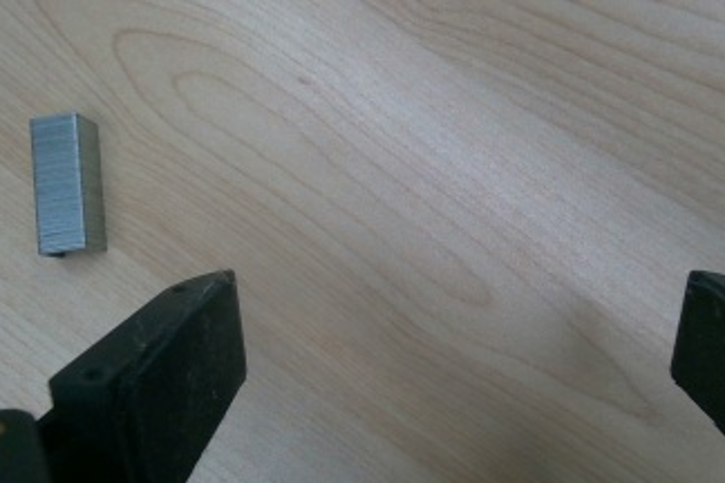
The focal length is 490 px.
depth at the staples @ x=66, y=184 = 0.123 m
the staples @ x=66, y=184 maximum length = 0.036 m
